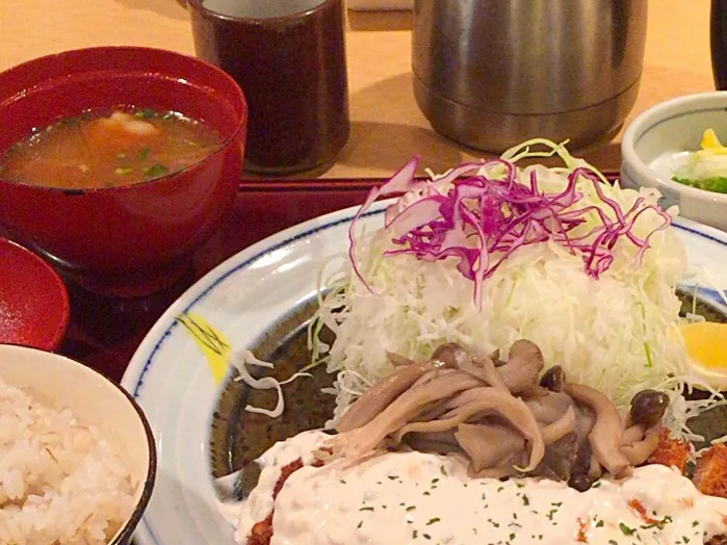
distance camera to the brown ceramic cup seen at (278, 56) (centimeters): 57.2
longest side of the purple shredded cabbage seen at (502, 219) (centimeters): 11.2
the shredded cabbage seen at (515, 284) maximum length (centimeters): 12.8
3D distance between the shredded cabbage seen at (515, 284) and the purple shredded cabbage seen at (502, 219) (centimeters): 2.5
